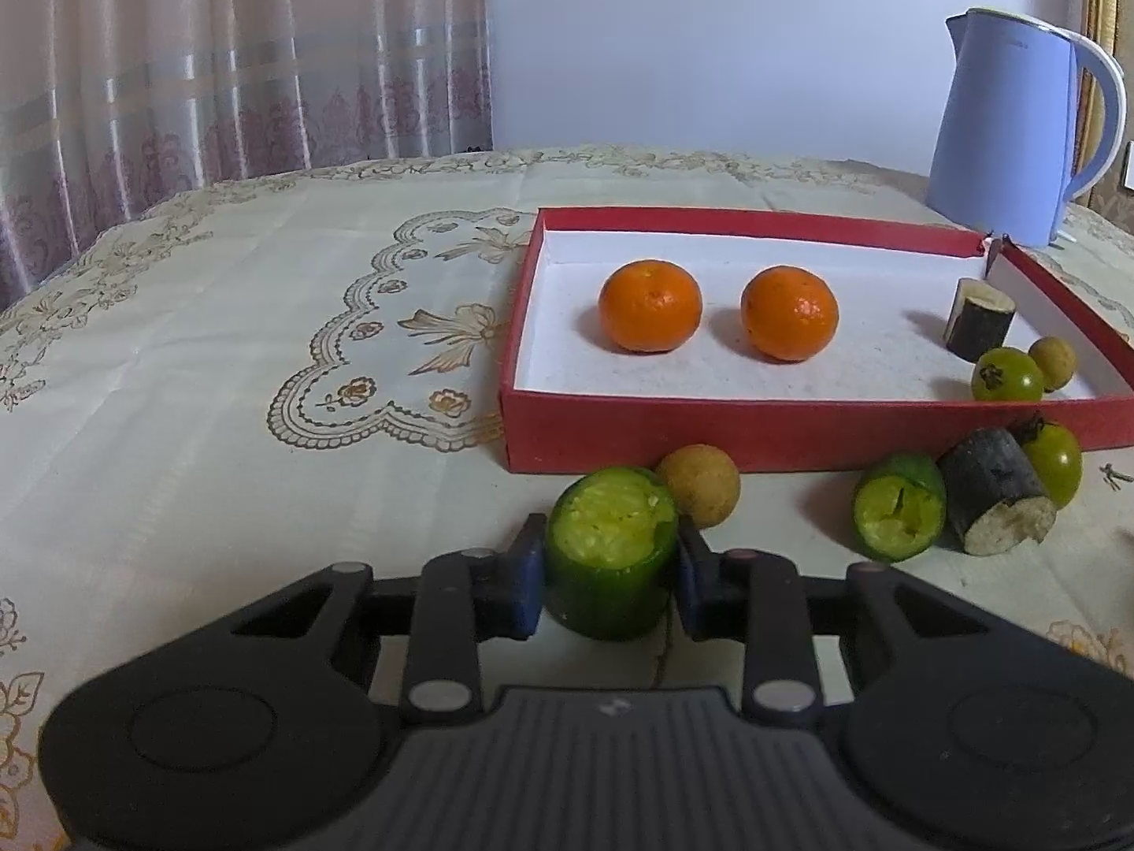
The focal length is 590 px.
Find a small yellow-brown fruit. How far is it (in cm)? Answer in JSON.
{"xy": [699, 483], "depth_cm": 17.2}
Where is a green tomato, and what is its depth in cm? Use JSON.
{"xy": [1006, 377], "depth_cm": 21.1}
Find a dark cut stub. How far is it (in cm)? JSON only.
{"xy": [979, 317], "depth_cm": 25.9}
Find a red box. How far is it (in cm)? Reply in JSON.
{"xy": [788, 430], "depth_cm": 18.6}
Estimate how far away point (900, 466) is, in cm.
16.7
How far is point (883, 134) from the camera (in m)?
1.027
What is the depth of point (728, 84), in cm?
107.6
